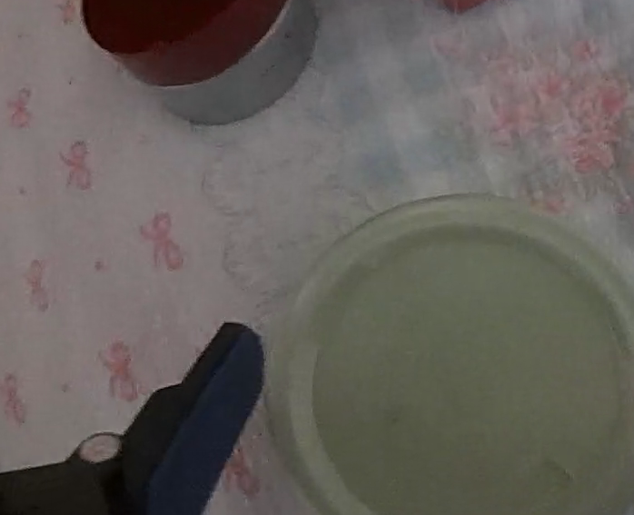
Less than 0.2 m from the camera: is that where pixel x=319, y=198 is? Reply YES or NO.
YES
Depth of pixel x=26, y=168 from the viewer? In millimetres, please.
146 mm
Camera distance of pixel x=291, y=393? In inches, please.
3.6 in
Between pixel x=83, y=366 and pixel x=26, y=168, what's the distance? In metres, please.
0.058 m
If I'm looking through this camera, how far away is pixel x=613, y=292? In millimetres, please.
77 mm
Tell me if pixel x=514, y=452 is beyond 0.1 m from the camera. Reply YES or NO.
NO
